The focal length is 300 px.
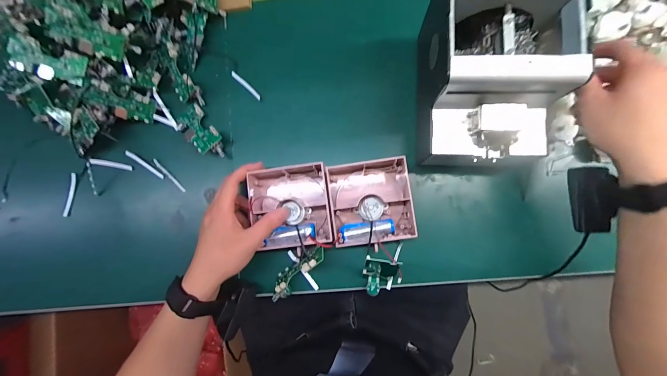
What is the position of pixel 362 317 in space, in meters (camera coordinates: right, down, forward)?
(0.051, 0.225, 0.518)

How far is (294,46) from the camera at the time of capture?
1.660ft

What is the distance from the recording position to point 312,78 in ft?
1.773

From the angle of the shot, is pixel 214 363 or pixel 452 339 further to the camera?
pixel 214 363

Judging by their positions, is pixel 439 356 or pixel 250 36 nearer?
pixel 250 36

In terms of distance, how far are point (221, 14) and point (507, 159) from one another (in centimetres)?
44.3

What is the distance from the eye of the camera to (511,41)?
0.287m

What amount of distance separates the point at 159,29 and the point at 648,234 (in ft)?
1.991

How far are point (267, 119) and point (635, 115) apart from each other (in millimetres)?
452

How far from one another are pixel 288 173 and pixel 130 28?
0.972 ft

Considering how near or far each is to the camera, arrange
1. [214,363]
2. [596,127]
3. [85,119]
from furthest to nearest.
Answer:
1. [214,363]
2. [85,119]
3. [596,127]

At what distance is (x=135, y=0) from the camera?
1.278ft

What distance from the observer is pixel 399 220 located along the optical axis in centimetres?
39.8

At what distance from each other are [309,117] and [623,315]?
1.619ft

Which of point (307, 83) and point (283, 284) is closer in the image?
point (283, 284)

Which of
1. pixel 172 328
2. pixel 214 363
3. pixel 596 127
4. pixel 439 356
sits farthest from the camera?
pixel 214 363

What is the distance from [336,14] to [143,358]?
57.4 cm

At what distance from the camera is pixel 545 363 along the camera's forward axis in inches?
38.83

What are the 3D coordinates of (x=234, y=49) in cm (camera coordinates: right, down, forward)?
(-14.9, -20.9, 45.2)

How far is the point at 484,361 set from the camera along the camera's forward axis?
3.324 feet

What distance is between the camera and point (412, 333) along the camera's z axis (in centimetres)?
50.6

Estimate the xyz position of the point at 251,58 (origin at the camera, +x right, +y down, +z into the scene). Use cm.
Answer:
(-12.8, -20.2, 46.4)

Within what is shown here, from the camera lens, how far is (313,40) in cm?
51.9
